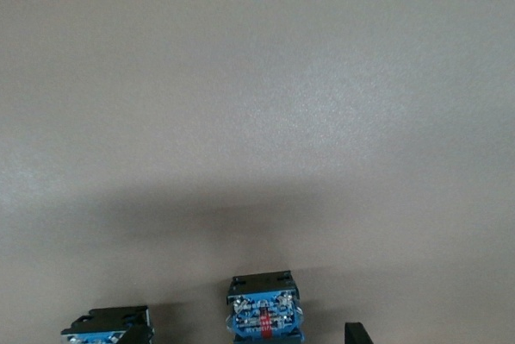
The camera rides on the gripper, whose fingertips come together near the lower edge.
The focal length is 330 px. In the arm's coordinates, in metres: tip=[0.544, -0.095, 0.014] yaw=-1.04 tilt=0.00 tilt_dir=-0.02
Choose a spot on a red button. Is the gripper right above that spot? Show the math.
Red button: pixel (265, 323)
Going straight down, the gripper lands at: (246, 329)
Error right in the image ~ 0.010 m
Error up in the image ~ 0.005 m
Image right, in the arm's axes = (cos(yaw), sin(yaw)) = (cos(-1.04), sin(-1.04)) = (0.506, -0.862)
Image up, in the arm's axes = (-sin(yaw), cos(yaw)) = (0.862, 0.506)
Move = error right * image right + error up * image up = 0.010 * (0.506, -0.862) + 0.005 * (0.862, 0.506) = (0.009, -0.006) m
Target = tip + move = (0.544, -0.095) + (0.009, -0.006) = (0.553, -0.101) m
Length of the move = sqrt(0.009**2 + (-0.006)**2) = 0.011 m
Lined up (within 0.02 m)? 0.011 < 0.02, so yes
